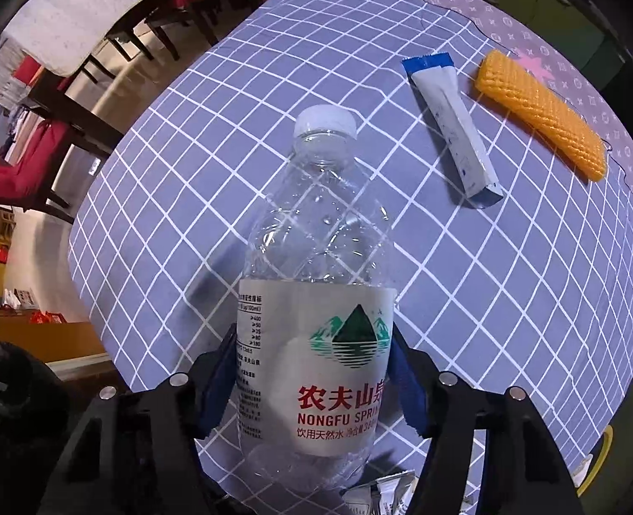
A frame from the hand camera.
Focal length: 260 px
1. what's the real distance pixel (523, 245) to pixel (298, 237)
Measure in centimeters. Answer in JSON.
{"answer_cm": 15}
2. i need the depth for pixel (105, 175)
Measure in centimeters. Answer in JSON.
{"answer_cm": 19}
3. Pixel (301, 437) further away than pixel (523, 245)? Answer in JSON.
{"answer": false}
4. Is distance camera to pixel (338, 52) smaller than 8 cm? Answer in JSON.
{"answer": false}
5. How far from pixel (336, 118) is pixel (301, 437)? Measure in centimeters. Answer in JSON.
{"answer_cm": 15}
